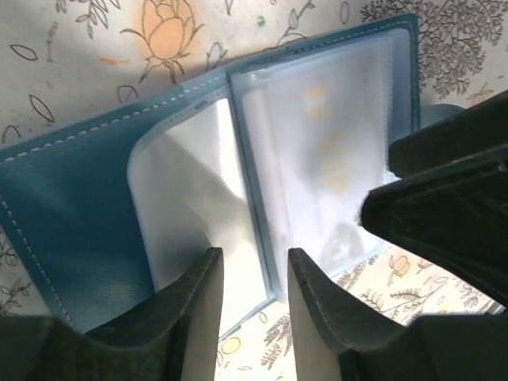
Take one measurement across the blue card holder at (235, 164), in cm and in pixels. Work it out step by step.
Real size ≈ 16.2 cm
Edges: (29, 273), (418, 126)
Apparent size = √((418 - 29)² + (273 - 126)²) = 416 px
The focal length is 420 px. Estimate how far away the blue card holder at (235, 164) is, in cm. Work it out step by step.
Distance = focal length · real size / apparent size = 420 · 16.2 / 416 = 16.4 cm
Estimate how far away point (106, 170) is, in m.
0.130
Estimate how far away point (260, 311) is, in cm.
18.8
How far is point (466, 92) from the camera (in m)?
0.196
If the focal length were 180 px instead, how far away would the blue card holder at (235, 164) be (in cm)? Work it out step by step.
Distance = focal length · real size / apparent size = 180 · 16.2 / 416 = 7.0 cm
